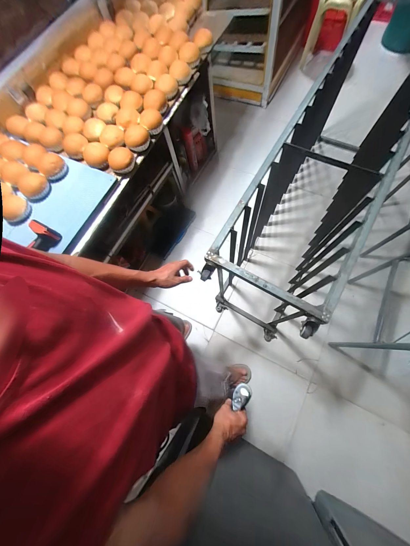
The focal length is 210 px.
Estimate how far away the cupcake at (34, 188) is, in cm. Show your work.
Endpoints: (17, 186), (50, 186)
Actual size: about 12.4 cm
Size in pixels = 50 - 17 = 33 px
Depth = focal length * actual size / size in pixels = 210 * 12.4 / 33 = 78.9 cm
